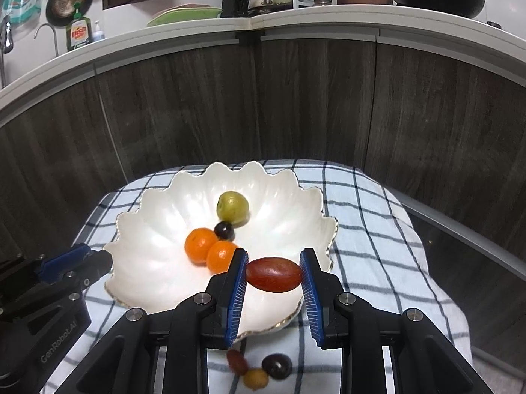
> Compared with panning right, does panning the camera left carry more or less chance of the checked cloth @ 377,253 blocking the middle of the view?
less
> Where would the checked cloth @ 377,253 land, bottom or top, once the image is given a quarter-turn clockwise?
bottom
